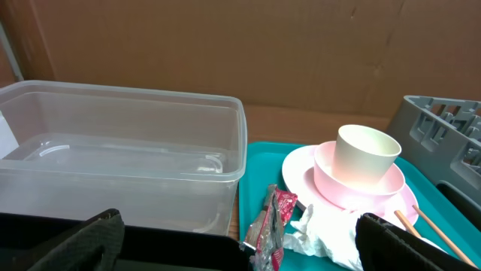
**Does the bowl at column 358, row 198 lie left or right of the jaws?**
I'm going with right.

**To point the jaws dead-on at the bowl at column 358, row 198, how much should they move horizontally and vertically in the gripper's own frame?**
You'd move 143 millimeters to the right and 126 millimeters down.

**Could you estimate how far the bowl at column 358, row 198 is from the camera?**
296 millimeters.

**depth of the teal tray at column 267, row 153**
It's 429 millimeters away.

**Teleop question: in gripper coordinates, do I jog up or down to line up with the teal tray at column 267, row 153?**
It's down.

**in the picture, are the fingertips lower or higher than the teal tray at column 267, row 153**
In the picture, the fingertips appear lower than the teal tray at column 267, row 153.

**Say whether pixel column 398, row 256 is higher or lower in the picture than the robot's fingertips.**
In the picture, pixel column 398, row 256 appears lower than the robot's fingertips.

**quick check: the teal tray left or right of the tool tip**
Right, as far as I can tell.

